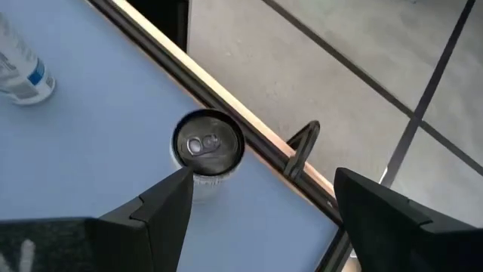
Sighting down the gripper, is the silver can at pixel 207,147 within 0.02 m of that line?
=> No
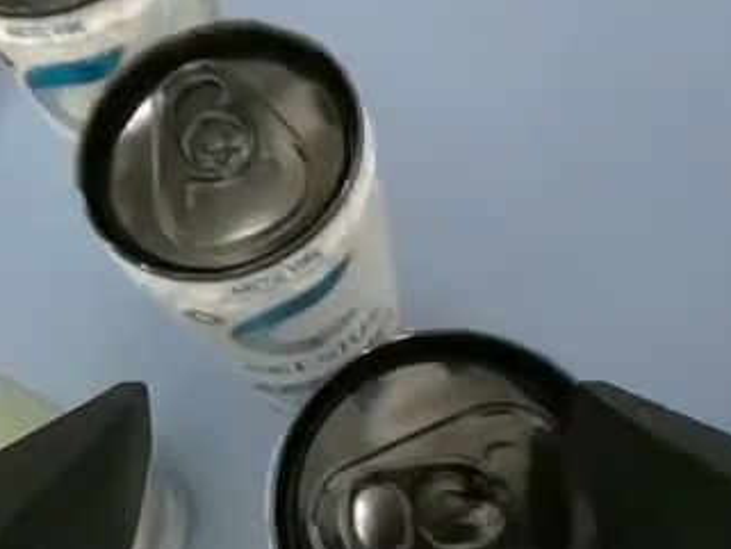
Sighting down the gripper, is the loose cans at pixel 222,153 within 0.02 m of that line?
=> No
